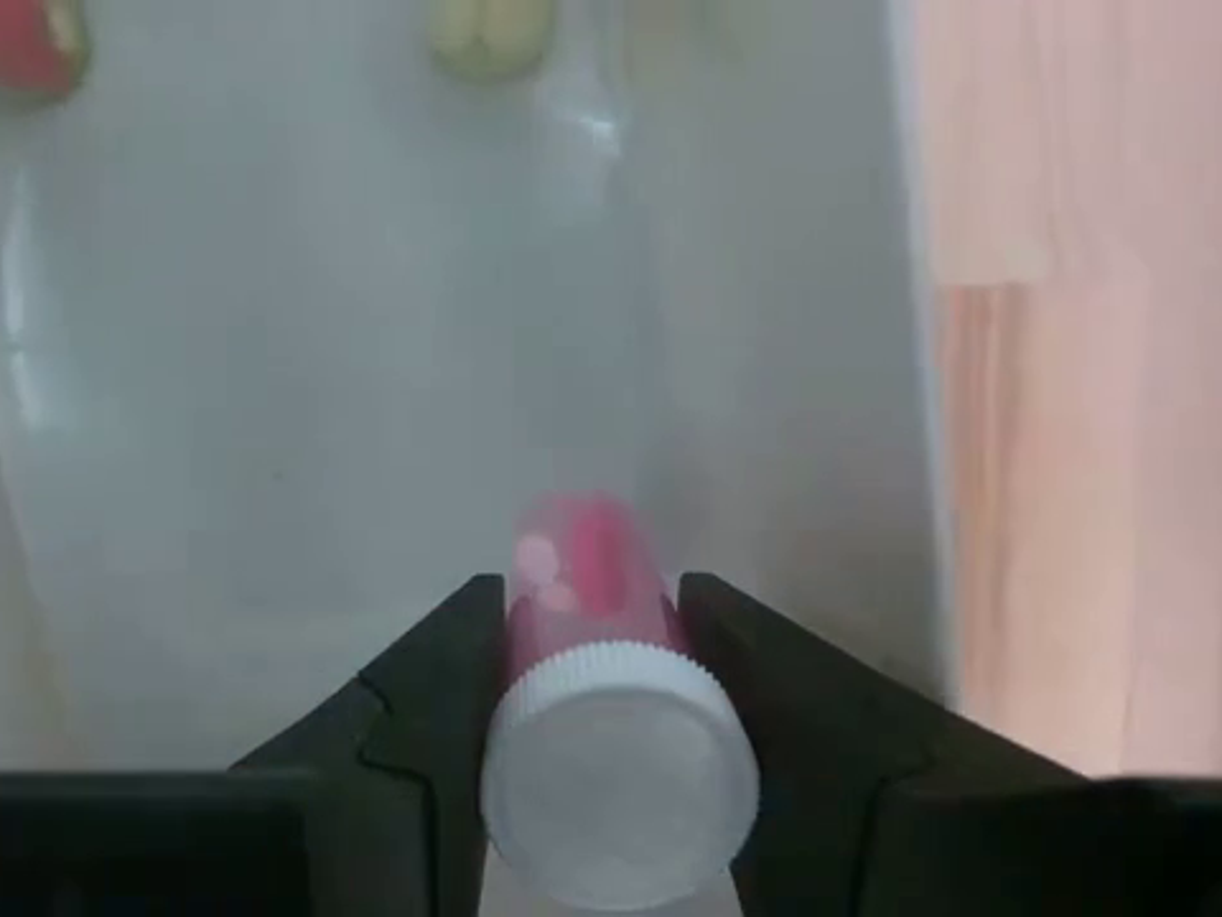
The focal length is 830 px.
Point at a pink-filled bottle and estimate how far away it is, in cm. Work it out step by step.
Pixel: (612, 747)
Edges: (485, 774), (695, 659)
Size in pixels = √((695 − 485)² + (774 − 659)²) = 239 px
Real size ≈ 2.1 cm
Depth = focal length × real size / size in pixels = 830 × 2.1 / 239 = 7.3 cm
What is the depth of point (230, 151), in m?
0.14
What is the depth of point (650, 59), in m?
0.14
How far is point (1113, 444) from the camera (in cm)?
14.7
